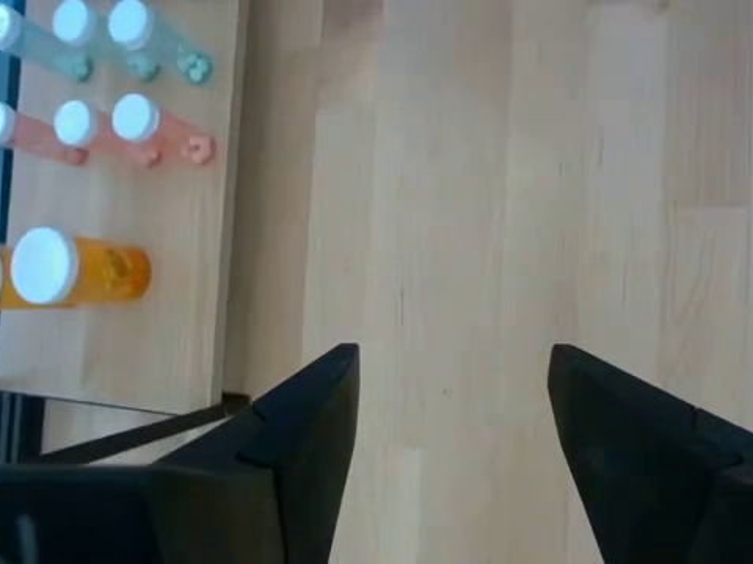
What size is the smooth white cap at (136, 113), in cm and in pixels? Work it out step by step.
Physical size ~ 2.7 cm
Endpoints: (130, 139), (141, 94)
Size in pixels = sqrt((141 - 130)**2 + (139 - 94)**2) = 46 px
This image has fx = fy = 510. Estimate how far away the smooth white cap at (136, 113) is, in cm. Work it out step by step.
Depth = focal length * physical size / size in pixels = 510 * 2.7 / 46 = 29.9 cm
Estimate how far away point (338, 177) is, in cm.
36.6
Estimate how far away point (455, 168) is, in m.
0.342
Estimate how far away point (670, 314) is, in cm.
30.0
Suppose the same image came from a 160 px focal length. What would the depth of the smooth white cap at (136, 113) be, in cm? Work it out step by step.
Depth = focal length * physical size / size in pixels = 160 * 2.7 / 46 = 9.4 cm
